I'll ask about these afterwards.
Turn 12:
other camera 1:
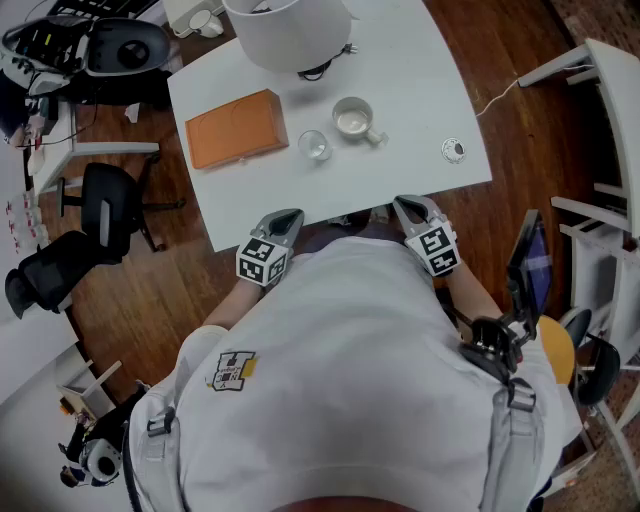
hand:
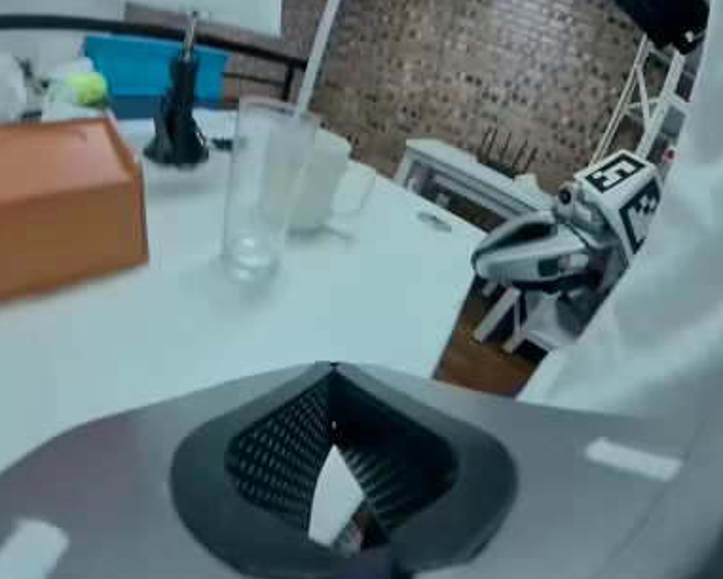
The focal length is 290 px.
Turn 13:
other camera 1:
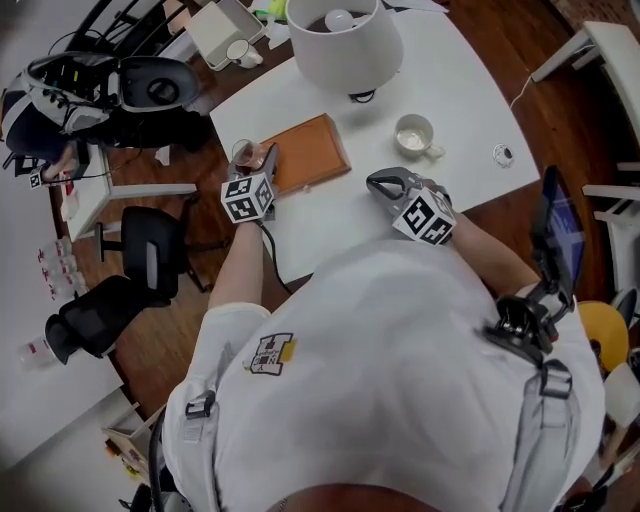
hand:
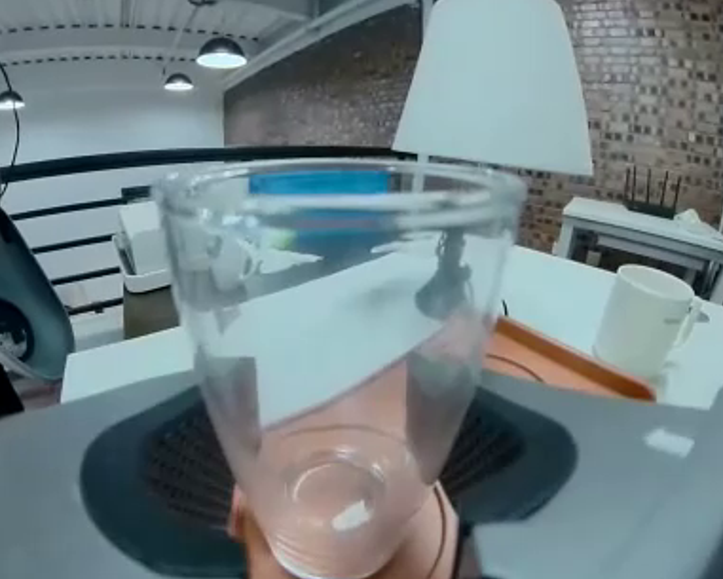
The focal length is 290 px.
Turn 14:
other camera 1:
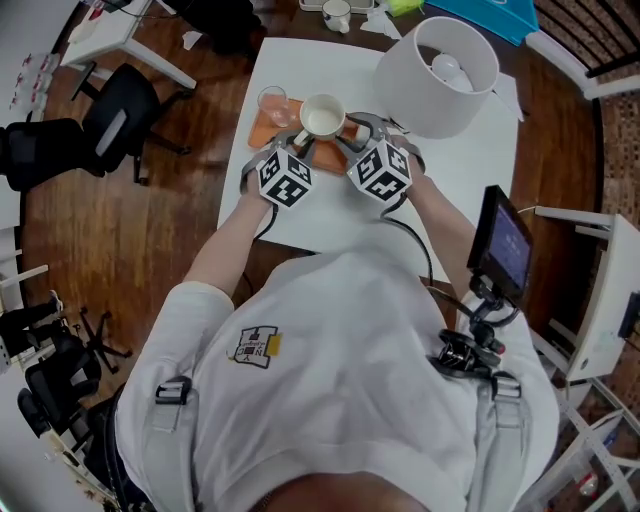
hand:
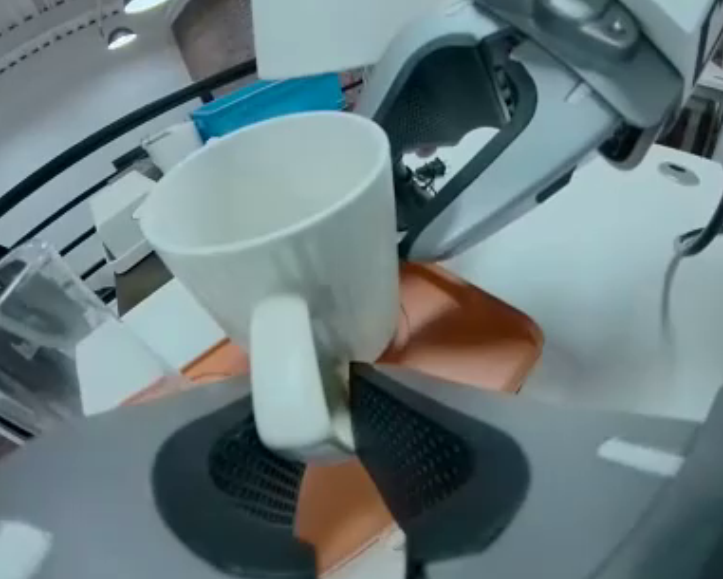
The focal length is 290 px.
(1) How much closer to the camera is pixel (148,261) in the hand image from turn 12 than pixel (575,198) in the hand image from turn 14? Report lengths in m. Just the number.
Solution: 0.111
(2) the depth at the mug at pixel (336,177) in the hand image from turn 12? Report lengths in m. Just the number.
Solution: 0.269
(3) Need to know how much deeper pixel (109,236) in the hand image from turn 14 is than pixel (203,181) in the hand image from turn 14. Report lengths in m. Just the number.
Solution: 0.267
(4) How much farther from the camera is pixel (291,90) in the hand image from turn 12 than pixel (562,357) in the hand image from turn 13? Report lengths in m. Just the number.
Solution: 1.911
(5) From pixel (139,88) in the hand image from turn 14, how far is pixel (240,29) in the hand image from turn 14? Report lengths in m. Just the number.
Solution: 2.565
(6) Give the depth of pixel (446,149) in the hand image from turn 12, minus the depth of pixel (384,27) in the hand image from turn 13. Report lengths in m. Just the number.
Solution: -0.649
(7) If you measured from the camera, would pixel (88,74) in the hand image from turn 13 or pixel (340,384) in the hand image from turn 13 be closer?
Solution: pixel (340,384) in the hand image from turn 13
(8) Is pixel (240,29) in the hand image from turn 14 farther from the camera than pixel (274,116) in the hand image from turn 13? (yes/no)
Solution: No
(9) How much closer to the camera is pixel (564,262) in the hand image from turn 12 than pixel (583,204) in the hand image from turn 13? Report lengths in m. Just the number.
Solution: 1.080
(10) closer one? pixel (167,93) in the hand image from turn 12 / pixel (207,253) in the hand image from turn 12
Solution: pixel (207,253) in the hand image from turn 12
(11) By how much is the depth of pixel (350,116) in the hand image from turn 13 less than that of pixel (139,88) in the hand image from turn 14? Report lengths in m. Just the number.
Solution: 0.599
